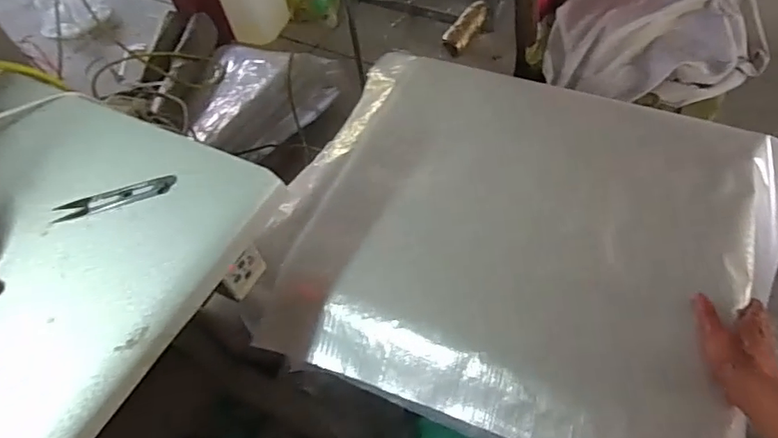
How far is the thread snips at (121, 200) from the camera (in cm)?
49.5
